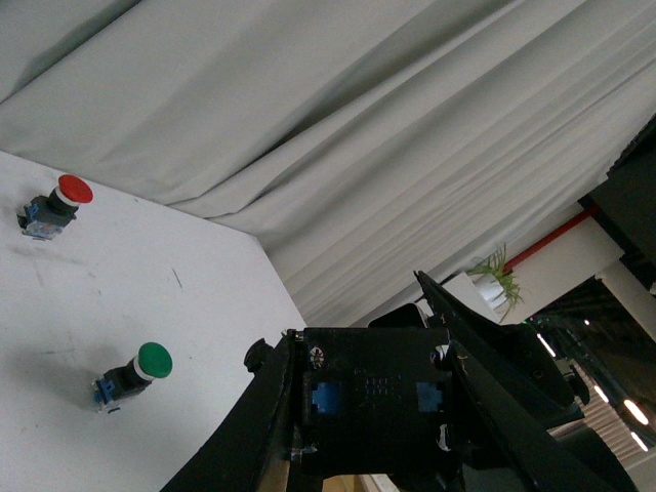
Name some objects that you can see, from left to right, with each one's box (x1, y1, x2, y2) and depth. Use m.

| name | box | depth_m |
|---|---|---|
| grey curtain | [0, 0, 656, 326] | 0.785 |
| red push button | [58, 174, 93, 203] | 0.439 |
| green push button | [138, 342, 172, 378] | 0.389 |

